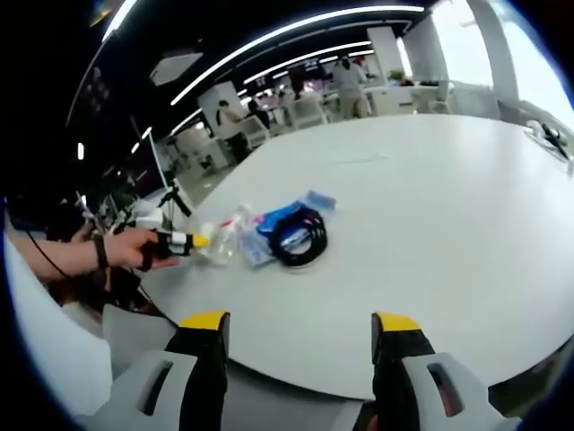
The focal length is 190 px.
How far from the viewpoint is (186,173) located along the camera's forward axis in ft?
14.28

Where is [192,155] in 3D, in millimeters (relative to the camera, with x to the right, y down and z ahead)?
(-2798, -1848, 4332)

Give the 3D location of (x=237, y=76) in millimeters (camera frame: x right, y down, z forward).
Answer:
(-1496, -3743, 3570)

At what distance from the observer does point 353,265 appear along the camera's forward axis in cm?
28.8

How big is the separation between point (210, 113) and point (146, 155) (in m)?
4.79

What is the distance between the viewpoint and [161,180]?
1.819ft

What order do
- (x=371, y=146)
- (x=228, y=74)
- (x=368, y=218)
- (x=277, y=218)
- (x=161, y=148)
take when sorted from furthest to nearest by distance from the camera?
(x=161, y=148) > (x=228, y=74) > (x=371, y=146) > (x=277, y=218) > (x=368, y=218)

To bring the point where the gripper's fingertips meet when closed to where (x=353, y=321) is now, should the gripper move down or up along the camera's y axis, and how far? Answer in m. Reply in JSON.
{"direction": "down", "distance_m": 0.073}

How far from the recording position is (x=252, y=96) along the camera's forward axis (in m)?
3.01

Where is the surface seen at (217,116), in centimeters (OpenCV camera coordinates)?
(-138.3, -189.9, 274.0)

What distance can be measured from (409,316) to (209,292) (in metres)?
0.36

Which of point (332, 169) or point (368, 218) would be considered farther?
point (332, 169)

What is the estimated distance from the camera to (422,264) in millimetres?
237

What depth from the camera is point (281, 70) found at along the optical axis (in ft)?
9.40

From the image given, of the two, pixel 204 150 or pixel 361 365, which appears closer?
pixel 361 365

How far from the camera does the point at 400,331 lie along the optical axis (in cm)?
7.0

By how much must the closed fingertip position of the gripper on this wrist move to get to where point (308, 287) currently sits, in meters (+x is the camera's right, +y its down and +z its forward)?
(0.007, 0.044, 0.159)

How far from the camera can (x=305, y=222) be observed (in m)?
0.38

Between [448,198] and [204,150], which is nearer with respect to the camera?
[448,198]

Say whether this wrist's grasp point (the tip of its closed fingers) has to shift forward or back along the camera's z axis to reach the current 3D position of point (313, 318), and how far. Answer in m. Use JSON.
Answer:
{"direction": "forward", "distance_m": 0.117}

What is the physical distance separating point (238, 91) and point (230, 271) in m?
5.14

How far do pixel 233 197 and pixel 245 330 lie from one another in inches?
19.88

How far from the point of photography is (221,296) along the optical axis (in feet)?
1.08

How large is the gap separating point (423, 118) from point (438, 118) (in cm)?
8.7

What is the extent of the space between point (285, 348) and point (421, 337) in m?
0.21

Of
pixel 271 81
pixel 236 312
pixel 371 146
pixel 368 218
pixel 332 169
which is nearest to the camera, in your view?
pixel 236 312

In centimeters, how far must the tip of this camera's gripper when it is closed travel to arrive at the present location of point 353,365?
13.7
